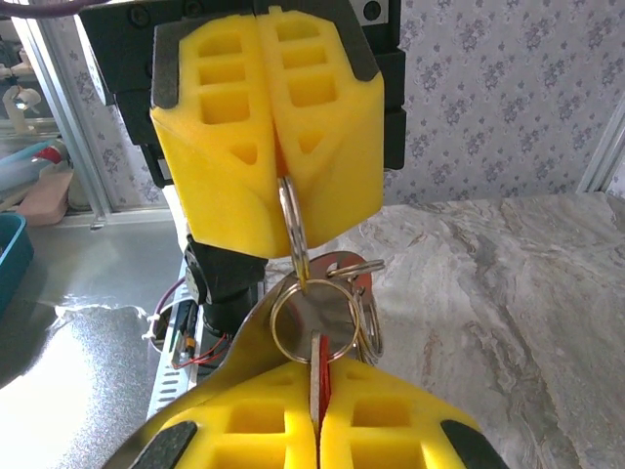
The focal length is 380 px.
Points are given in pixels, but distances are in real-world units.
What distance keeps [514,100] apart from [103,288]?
30.68 inches

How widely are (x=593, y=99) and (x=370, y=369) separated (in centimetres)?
88.4

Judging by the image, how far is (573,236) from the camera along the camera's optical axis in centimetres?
66.4

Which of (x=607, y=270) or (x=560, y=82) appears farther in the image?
(x=560, y=82)

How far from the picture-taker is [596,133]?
30.57 inches

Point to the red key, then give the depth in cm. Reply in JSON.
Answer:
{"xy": [323, 363], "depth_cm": 8.2}

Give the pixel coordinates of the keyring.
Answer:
(277,322)

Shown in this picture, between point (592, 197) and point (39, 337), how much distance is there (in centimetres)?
98.8

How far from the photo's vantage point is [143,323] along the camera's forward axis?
508 millimetres

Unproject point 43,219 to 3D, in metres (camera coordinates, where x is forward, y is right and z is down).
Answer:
(0.681, -0.487, -0.028)

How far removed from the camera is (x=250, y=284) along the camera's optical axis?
0.43 m

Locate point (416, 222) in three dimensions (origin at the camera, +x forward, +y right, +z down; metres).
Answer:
(0.700, 0.188, -0.023)

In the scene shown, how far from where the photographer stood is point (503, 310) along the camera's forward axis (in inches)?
20.83

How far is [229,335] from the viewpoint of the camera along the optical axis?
18.61 inches

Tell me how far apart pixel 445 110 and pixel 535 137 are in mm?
213

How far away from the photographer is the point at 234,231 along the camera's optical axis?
80 millimetres

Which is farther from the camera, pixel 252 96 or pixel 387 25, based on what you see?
pixel 387 25

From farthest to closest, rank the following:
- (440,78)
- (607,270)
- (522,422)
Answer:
(440,78)
(607,270)
(522,422)

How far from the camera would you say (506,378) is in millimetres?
443
